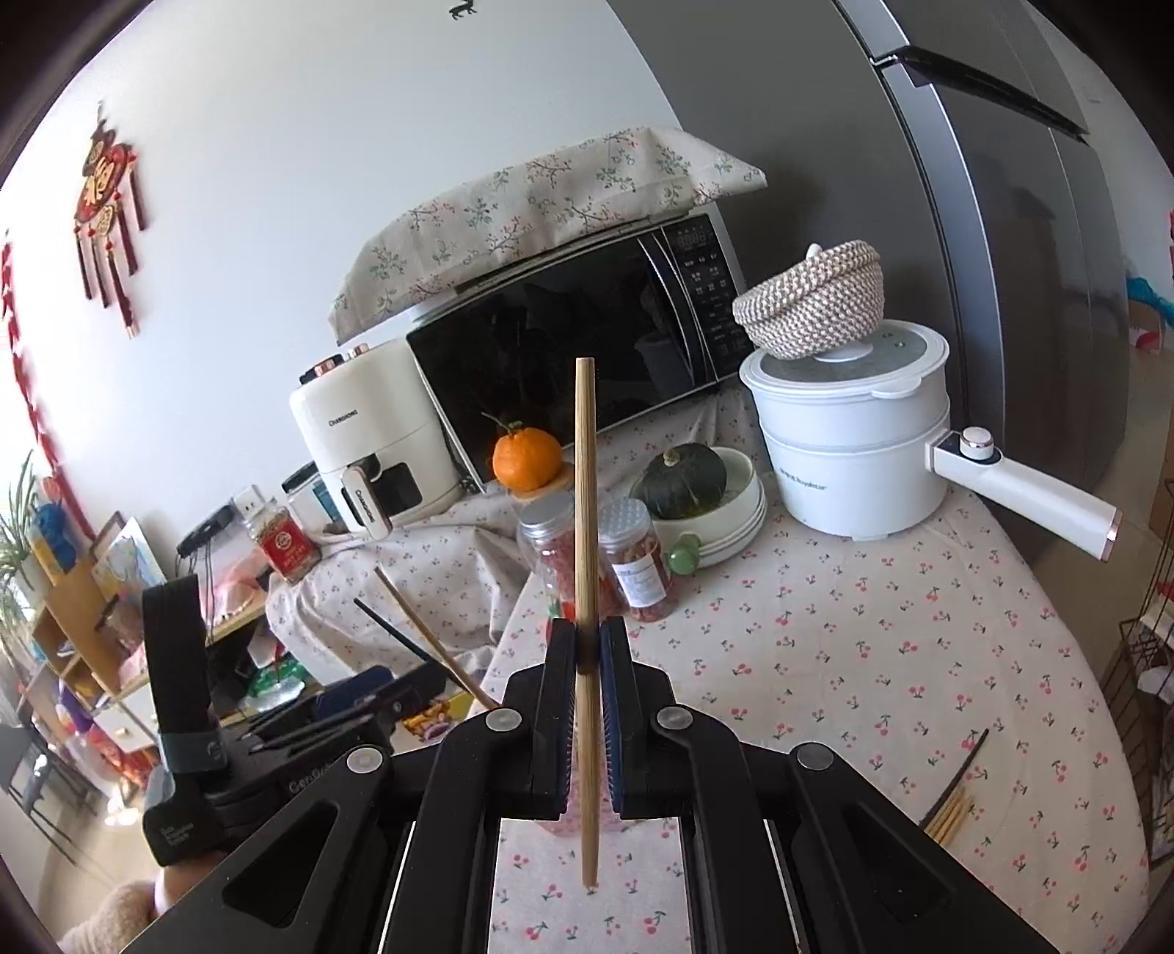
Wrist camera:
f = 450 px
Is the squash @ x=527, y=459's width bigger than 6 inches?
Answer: No
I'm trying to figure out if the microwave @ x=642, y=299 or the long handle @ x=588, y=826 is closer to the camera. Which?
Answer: The long handle
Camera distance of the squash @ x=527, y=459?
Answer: About 19.9 inches
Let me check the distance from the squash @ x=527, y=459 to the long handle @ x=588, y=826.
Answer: About 16.4 inches
